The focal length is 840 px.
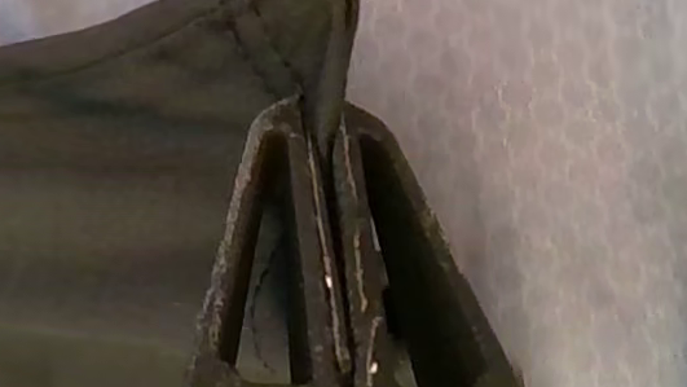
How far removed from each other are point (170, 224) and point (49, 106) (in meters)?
0.037

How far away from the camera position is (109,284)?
0.180 metres

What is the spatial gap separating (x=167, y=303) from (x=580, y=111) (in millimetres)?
101

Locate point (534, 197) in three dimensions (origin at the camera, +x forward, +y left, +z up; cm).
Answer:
(19.5, -4.3, -0.1)

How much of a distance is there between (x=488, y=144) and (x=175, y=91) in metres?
0.072

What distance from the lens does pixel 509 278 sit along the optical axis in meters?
0.197

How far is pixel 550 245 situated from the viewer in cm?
19.6

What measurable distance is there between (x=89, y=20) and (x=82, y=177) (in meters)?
0.042

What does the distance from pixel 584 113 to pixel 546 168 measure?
15 millimetres

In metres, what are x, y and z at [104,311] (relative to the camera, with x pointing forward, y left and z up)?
(0.182, 0.053, -0.026)

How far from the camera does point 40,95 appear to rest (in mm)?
175

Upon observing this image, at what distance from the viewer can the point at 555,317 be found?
0.197m

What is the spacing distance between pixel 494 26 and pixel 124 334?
0.108 meters

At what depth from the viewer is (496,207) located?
0.643 feet

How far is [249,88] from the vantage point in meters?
0.171

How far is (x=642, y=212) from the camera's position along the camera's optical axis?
0.193 m

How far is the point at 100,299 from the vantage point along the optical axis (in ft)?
0.595

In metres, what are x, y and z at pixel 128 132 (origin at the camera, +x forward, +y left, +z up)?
(0.175, 0.047, 0.013)
